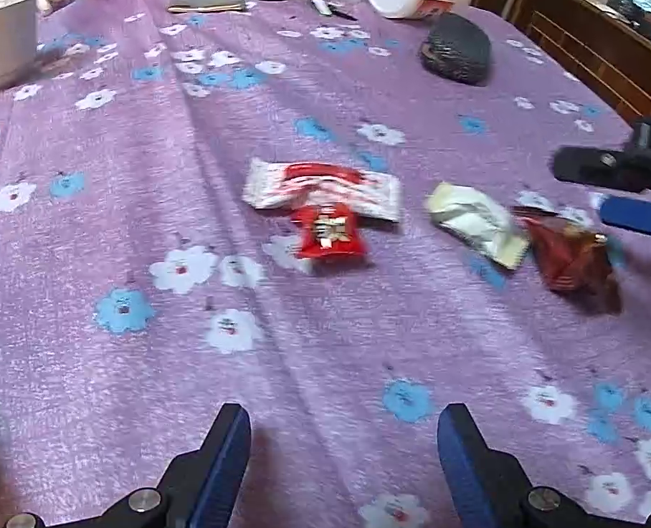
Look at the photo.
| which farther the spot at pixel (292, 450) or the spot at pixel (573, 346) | the spot at pixel (573, 346) |
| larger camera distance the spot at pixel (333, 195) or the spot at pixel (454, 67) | the spot at pixel (454, 67) |
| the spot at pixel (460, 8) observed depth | 46.8 cm |
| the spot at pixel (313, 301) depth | 17.4 cm |
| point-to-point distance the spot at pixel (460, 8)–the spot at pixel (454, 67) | 20.5 cm |
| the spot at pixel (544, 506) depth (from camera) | 6.7 cm |
